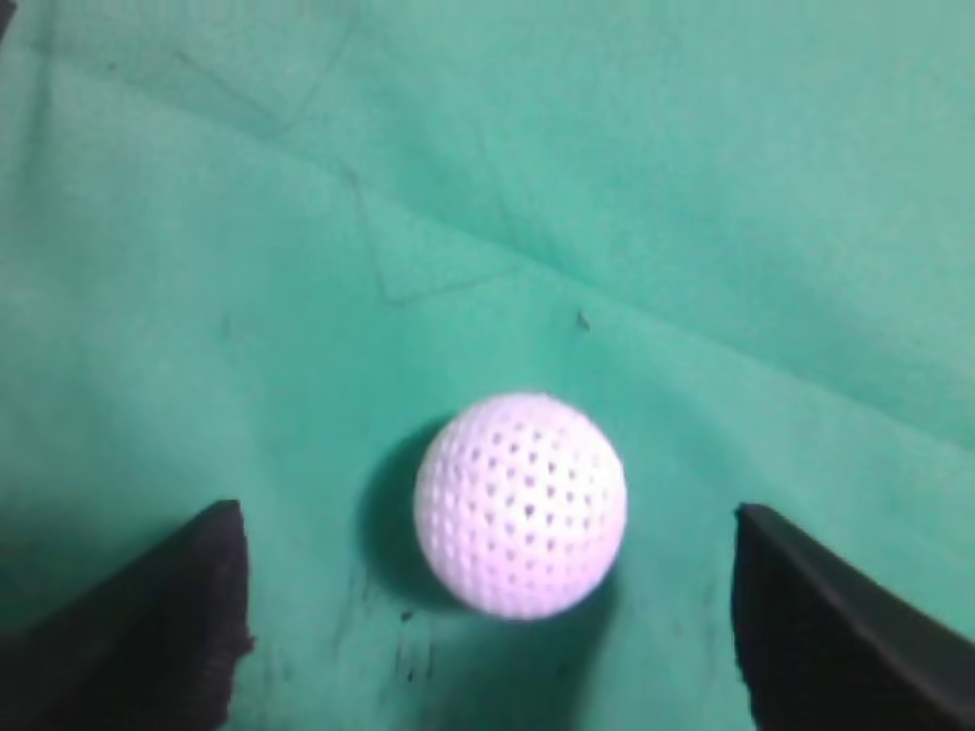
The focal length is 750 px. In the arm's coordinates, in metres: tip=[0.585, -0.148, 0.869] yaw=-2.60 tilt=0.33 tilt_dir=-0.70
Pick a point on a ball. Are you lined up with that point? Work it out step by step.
Ball: pixel (523, 504)
Spot straight below the gripper: (491, 466)
Gap right in the picture ≈ 0.005 m
Gap up in the picture ≈ -0.007 m
Picture right, in the arm's axes = (cos(yaw), sin(yaw)) = (cos(-2.60), sin(-2.60)) = (-0.857, -0.516)
Picture up, in the arm's axes = (-sin(yaw), cos(yaw)) = (0.516, -0.857)
Move = gap right * picture right + gap up * picture up = 0.005 * (-0.857, -0.516) + (-0.007) * (0.516, -0.857) = (-0.008, 0.003) m
New position = tip + move = (0.585, -0.148) + (-0.008, 0.003) = (0.577, -0.145) m
Length of the move = sqrt((-0.008)^2 + 0.003^2) = 0.009 m
Lined up (within 0.02 m)? 0.009 < 0.02, so yes
